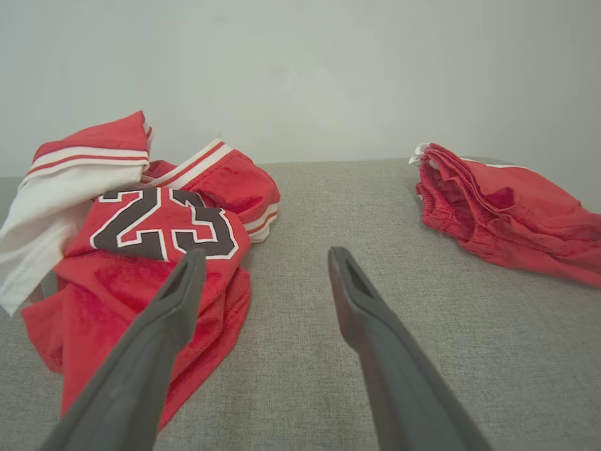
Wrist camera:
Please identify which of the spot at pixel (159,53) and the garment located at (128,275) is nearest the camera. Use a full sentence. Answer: From the camera's viewpoint, the closer of the spot at pixel (159,53) and the garment located at (128,275) is the garment located at (128,275).
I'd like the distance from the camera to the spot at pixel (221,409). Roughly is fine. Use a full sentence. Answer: From the lens, the spot at pixel (221,409) is about 16 centimeters away.
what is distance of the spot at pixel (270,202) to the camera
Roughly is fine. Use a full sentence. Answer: The spot at pixel (270,202) appears at a camera distance of 27 centimeters.
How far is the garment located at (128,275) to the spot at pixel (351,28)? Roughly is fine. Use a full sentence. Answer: The distance from the garment located at (128,275) to the spot at pixel (351,28) is 52 centimeters.
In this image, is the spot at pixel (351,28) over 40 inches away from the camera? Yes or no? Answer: no
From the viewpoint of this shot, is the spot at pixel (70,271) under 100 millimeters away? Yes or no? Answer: no
